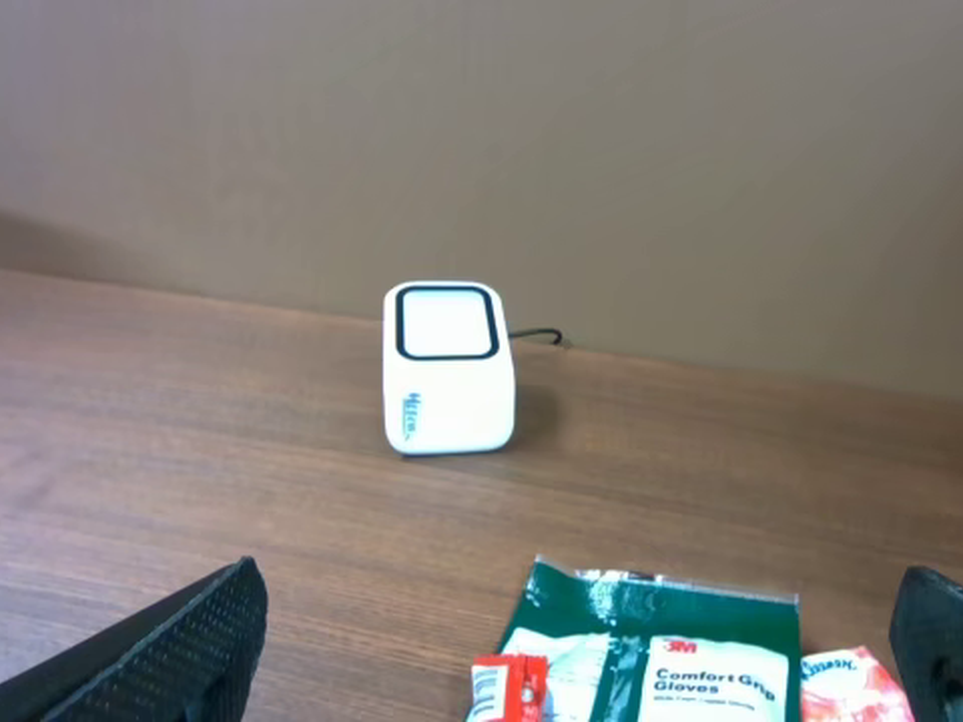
**How far must the end effector travel sideways and vertically to aim directly at the thin pale green packet at pixel (669, 650)?
A. 39 mm to the left, 166 mm down
B. 39 mm to the left, 166 mm up
C. 39 mm to the right, 166 mm up
D. 39 mm to the right, 166 mm down**
D

**How far must the end effector travel sideways and vertically to aim directly at the red packet at pixel (508, 674)?
A. 31 mm to the left, 166 mm up
B. 31 mm to the right, 166 mm down
C. 31 mm to the right, 166 mm up
D. 31 mm to the left, 166 mm down**
D

**find the forward offset of the thin pale green packet at pixel (669, 650) from the fingertips along the approach axis
A. 68 mm
B. 136 mm**
B

**From this vantage point, how far off is the red packet at pixel (508, 674)?
A. 178 mm
B. 276 mm**
B

**How far does the hand need to go straight ahead to be even with the white scanner at pixel (450, 364)?
A. 332 mm
B. 1193 mm
C. 630 mm**
A

**Is the white scanner at pixel (450, 364) sitting left or right of the fingertips?
A. right
B. left**
B

